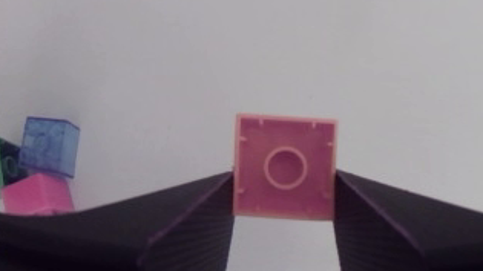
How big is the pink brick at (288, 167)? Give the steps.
Physical size ≈ 2.9 cm
Edge pixels: (235, 164), (335, 170)
Size in the image = √((335 − 235)² + (170 − 164)²) = 100 px
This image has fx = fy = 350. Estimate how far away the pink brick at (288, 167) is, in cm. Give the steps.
Distance = focal length × physical size / size in the image = 350 × 2.9 / 100 = 10.2 cm
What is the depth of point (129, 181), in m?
0.178
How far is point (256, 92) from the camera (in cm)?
20.6
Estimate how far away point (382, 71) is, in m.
0.221
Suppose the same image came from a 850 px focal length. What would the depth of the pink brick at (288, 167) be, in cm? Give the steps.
Distance = focal length × physical size / size in the image = 850 × 2.9 / 100 = 24.6 cm
